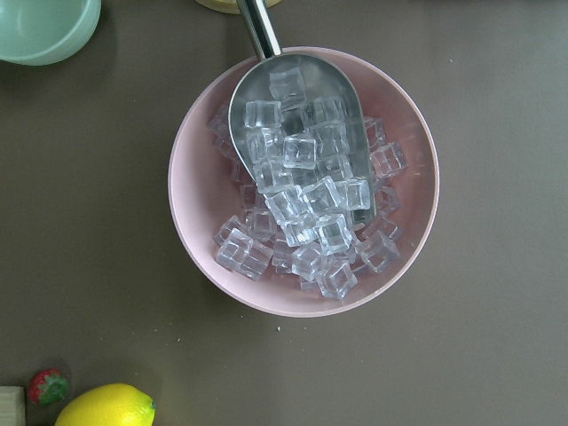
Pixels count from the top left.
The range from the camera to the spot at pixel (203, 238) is 332 mm.
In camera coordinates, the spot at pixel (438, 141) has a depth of 393 mm.
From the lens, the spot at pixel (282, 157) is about 313 mm away.
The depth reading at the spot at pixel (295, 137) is 314 mm.
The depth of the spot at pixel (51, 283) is 408 mm.
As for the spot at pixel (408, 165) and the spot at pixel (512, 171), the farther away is the spot at pixel (512, 171).
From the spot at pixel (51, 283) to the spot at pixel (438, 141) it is 404 mm.
